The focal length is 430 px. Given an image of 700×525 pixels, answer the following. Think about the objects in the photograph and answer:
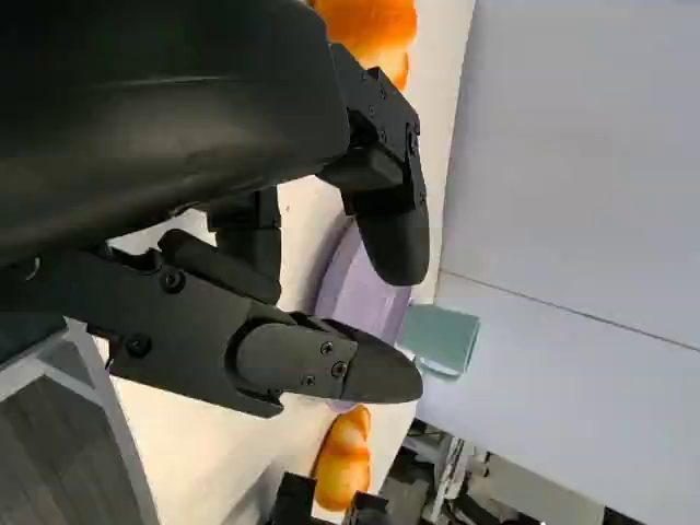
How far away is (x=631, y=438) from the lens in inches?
25.66

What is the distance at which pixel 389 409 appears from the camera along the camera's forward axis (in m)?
0.656

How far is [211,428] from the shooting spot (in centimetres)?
23.8

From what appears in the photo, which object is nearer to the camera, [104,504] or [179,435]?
[179,435]

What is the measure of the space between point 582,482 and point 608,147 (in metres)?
0.581

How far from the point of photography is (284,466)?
0.347m

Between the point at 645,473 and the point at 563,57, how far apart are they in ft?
2.072

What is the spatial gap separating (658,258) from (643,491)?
41.5 cm

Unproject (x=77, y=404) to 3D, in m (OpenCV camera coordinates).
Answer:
(-0.580, 0.293, 0.887)

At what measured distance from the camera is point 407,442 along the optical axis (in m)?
1.574

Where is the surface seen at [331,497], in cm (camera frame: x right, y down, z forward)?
(-2.2, 21.8, 39.9)

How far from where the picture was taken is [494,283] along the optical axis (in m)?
0.664

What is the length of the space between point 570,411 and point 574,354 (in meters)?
0.115

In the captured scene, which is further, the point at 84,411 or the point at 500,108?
the point at 84,411

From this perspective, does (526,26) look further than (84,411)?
No

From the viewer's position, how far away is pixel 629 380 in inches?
24.14

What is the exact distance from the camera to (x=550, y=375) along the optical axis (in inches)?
26.84

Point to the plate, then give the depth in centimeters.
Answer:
(356, 289), 40.1 centimeters
